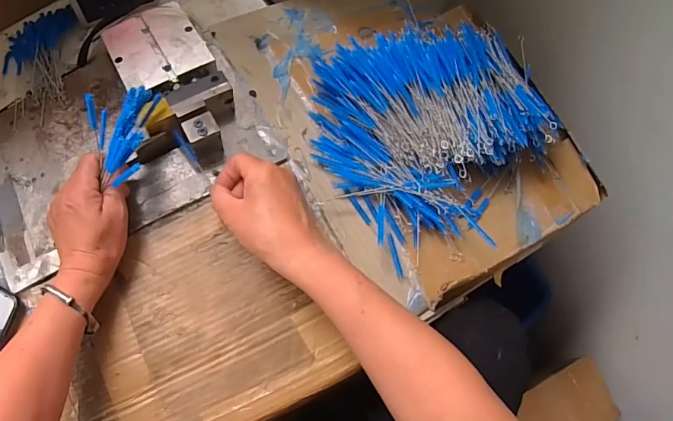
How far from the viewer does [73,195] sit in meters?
0.364

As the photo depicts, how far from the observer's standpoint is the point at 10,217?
1.330ft

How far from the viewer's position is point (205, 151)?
0.450 metres

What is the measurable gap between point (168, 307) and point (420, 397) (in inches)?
9.46

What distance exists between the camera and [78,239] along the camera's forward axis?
0.361 meters

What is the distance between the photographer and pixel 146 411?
0.372 metres

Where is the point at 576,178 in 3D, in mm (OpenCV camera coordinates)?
(298, -48, 525)

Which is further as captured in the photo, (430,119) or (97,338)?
(430,119)

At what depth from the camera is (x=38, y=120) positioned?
1.470 feet

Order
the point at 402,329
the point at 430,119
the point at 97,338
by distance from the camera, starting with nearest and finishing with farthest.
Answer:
the point at 402,329 → the point at 97,338 → the point at 430,119

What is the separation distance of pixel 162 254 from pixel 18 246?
0.157 metres

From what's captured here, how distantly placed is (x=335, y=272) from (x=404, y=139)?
17.5 cm

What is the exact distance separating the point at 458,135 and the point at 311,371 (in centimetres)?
26.8

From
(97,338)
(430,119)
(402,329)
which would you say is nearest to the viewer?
(402,329)

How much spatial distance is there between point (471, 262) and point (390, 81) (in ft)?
0.658

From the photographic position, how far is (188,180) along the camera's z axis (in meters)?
0.450

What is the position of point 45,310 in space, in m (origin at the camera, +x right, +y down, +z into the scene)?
(-0.232, 0.077, 0.318)

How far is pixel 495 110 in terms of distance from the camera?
459mm

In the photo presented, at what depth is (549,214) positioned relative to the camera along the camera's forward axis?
52.3 cm

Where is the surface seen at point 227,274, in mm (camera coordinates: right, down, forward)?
(-102, 60, 428)

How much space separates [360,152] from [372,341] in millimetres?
202

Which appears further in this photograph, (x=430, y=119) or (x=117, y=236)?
(x=430, y=119)
